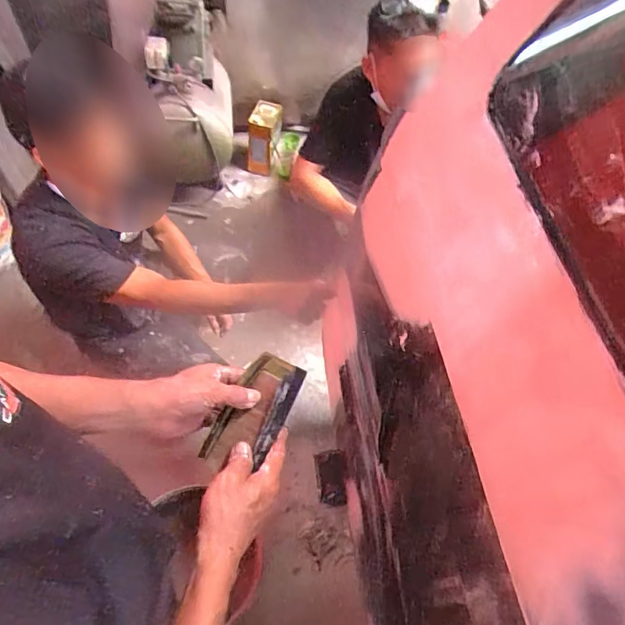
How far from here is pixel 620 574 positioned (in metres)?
0.306

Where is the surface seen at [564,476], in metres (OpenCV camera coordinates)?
(0.181, 0.118, 0.349)

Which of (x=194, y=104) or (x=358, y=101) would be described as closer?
(x=358, y=101)

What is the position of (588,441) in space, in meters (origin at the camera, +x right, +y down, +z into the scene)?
(0.190, 0.088, 0.333)

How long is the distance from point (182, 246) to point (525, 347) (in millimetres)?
1124

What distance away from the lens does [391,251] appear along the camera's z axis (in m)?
0.576

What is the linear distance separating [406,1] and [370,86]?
0.654 feet

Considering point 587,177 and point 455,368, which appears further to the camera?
point 455,368

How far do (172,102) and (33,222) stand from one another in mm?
839

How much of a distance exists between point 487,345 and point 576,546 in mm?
172

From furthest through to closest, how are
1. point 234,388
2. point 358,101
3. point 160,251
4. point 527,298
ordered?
point 160,251 → point 358,101 → point 234,388 → point 527,298

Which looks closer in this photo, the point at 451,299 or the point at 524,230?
the point at 524,230

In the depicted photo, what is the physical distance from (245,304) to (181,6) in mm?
996

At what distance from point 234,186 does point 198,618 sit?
1834 millimetres

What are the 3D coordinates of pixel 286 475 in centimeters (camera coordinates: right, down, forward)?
(-7.7, 48.0, 142.6)

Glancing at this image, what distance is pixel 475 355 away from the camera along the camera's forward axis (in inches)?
18.06

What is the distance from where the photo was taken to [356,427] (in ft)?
2.498

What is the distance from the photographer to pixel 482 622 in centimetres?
42.8

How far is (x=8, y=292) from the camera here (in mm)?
1661

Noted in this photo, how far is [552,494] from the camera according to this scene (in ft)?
1.173

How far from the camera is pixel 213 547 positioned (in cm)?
44.2

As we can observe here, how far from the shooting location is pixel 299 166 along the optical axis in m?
1.480

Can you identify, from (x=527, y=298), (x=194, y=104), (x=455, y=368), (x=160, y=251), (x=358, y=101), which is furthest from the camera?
(x=194, y=104)
